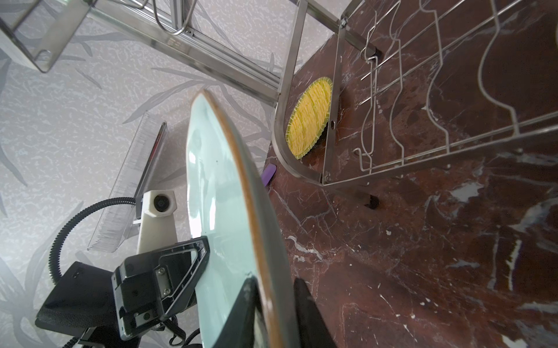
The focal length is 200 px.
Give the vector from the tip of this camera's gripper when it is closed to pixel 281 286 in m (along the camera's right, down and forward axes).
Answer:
(0.005, -0.014, -0.026)

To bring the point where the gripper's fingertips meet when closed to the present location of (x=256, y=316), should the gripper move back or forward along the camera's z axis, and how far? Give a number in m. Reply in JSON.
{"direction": "back", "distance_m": 0.020}

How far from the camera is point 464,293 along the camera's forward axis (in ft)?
0.500

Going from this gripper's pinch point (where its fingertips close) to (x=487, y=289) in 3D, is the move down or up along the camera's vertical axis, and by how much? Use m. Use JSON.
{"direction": "down", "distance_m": 0.027}

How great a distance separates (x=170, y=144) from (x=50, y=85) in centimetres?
32.5

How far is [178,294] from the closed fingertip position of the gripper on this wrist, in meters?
0.146

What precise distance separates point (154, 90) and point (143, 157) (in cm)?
21.0

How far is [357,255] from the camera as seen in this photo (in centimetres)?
24.9

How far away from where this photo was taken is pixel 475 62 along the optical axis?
0.191 m

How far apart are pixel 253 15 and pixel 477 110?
0.571 metres

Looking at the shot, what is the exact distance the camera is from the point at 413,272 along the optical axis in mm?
188

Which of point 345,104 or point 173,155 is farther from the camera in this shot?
point 173,155

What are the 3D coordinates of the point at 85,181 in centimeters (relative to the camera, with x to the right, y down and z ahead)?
(-53.5, 1.5, 56.3)

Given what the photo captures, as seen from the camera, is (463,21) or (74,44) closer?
(463,21)

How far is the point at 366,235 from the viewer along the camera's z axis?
0.245 meters

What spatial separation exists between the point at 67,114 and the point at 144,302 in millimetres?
635

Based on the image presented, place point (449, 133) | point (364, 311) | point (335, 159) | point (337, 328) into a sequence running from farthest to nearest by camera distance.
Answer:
point (335, 159)
point (337, 328)
point (364, 311)
point (449, 133)

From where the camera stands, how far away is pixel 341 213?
0.293 meters

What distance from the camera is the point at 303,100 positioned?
1.631ft

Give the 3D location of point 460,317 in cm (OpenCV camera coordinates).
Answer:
(14.6, 10.2, 15.1)

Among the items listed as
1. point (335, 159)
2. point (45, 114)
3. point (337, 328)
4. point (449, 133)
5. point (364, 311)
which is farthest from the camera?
point (45, 114)

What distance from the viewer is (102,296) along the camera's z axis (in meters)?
0.229

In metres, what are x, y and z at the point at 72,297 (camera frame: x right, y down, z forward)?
(-0.219, 0.126, 0.215)

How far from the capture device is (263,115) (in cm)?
77.9

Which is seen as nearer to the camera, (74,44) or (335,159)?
(335,159)

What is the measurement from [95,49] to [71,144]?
0.273 metres

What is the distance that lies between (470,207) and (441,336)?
0.331 feet
